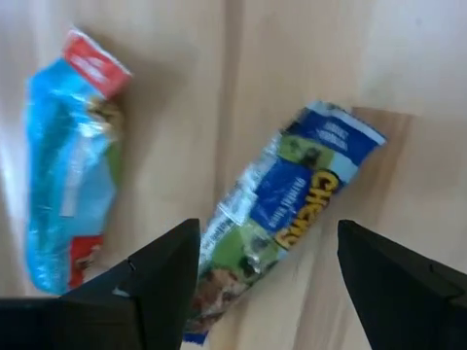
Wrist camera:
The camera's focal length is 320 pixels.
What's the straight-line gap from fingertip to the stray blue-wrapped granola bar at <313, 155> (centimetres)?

3.1

